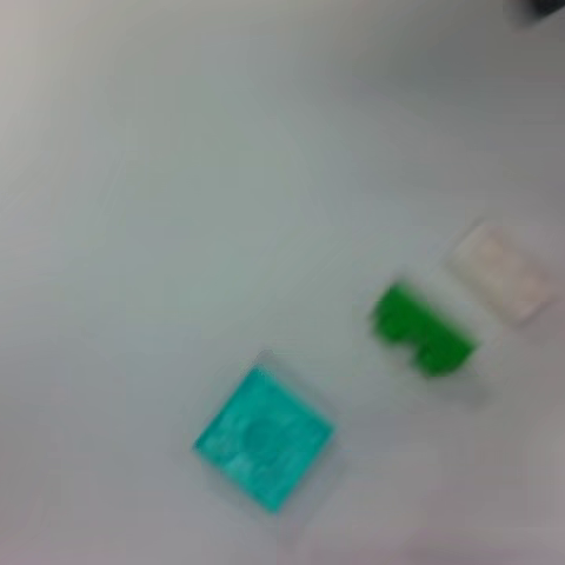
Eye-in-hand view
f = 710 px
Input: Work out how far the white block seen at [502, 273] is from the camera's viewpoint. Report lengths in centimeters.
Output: Roughly 23.4 centimeters.
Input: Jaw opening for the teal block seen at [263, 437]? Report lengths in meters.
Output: 0.032 meters wide.
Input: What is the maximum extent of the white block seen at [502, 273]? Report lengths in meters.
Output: close to 0.034 meters
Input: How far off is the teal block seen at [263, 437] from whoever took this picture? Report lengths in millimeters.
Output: Roughly 221 millimeters from the viewpoint.
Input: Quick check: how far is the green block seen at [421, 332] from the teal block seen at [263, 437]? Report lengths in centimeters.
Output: approx 5.9 centimeters
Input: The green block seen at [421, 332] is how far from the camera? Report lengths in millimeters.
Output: The depth is 223 millimeters.
